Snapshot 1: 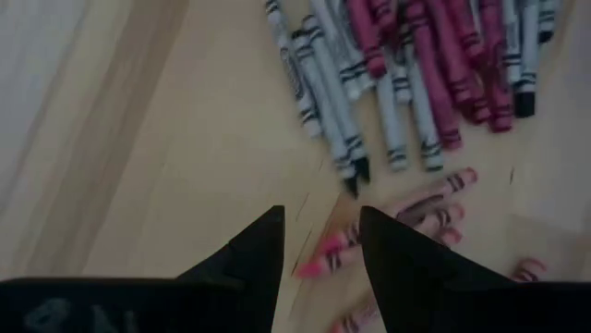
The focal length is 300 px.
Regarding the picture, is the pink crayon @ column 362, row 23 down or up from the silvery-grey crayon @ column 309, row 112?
up
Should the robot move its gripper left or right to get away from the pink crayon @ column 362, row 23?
left
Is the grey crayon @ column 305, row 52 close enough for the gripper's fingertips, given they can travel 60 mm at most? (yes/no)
no
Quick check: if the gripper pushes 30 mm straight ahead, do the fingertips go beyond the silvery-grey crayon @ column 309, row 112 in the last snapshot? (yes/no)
no
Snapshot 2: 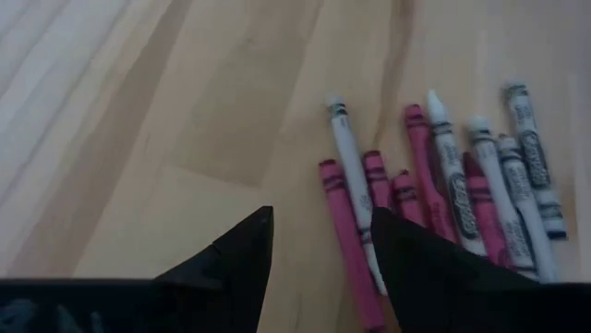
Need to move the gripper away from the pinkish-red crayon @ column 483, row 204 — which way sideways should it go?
left
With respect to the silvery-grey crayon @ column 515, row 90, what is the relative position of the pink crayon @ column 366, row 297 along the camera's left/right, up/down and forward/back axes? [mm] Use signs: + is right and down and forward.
[-83, 88, -34]
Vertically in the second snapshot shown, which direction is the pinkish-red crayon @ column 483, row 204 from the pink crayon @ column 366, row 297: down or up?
up
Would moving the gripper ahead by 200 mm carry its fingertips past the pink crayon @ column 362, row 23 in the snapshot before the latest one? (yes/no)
yes
